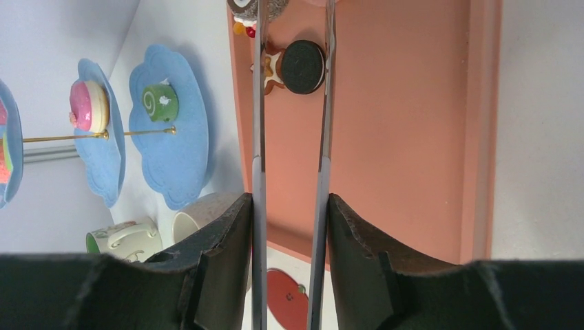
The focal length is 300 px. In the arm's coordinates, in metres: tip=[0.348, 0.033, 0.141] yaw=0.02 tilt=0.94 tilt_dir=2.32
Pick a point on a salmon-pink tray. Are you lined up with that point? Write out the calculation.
Salmon-pink tray: at (412, 173)
Going straight down, the gripper lands at: (393, 158)
Gap right in the image ≈ 0.017 m
Gap up in the image ≈ -0.008 m
Image right, in the arm's axes = (cos(yaw), sin(yaw)) = (cos(0.02), sin(0.02)) = (1.000, 0.020)
Image up, in the arm's axes = (-sin(yaw), cos(yaw)) = (-0.020, 1.000)
Move = gap right × image right + gap up × image up = 0.017 × (1.000, 0.020) + (-0.008) × (-0.020, 1.000) = (0.017, -0.008) m
Goal = tip + move = (0.348, 0.033) + (0.017, -0.008) = (0.365, 0.025) m
Length of the move = √(0.017² + (-0.008)²) = 0.019 m
Lined up (within 0.02 m)? 0.019 < 0.02, so yes
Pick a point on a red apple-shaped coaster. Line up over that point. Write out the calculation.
Red apple-shaped coaster: at (286, 293)
Going straight down, the gripper lands at: (393, 158)
Gap right in the image ≈ -0.126 m
Gap up in the image ≈ -0.197 m
Image right, in the arm's axes = (cos(yaw), sin(yaw)) = (cos(0.02), sin(0.02)) = (1.000, 0.020)
Image up, in the arm's axes = (-sin(yaw), cos(yaw)) = (-0.020, 1.000)
Move = gap right × image right + gap up × image up = -0.126 × (1.000, 0.020) + (-0.197) × (-0.020, 1.000) = (-0.122, -0.200) m
Goal = tip + move = (0.348, 0.033) + (-0.122, -0.200) = (0.226, -0.167) m
Length of the move = √((-0.122)² + (-0.200)²) = 0.234 m
Lined up to begin with (within 0.02 m)? 0.234 ≥ 0.02, so no
